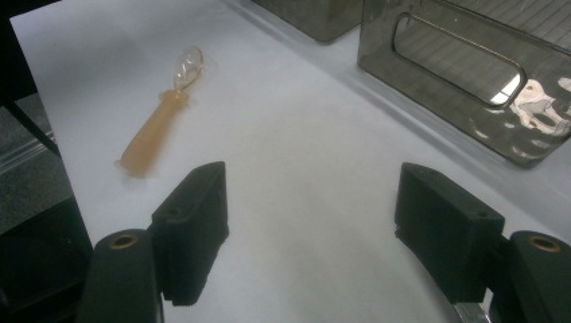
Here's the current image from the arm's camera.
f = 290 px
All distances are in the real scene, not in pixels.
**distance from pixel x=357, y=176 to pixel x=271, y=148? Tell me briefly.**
Roughly 6.4 cm.

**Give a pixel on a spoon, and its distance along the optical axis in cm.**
x=159, y=117, 22.6 cm

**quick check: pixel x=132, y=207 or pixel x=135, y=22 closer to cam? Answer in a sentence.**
I'd say pixel x=132, y=207.

